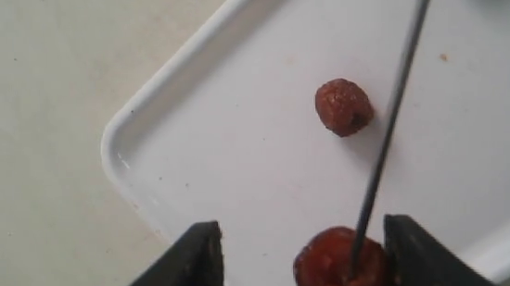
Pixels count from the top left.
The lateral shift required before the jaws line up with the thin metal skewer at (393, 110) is 4.7 cm to the right.
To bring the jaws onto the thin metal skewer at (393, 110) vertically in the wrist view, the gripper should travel 0.4 cm up.
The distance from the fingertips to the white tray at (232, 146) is 13.8 cm.
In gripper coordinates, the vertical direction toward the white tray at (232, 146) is down.
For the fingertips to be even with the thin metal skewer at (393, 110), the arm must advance 11.4 cm.
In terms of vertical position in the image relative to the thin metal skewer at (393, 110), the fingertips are further down.
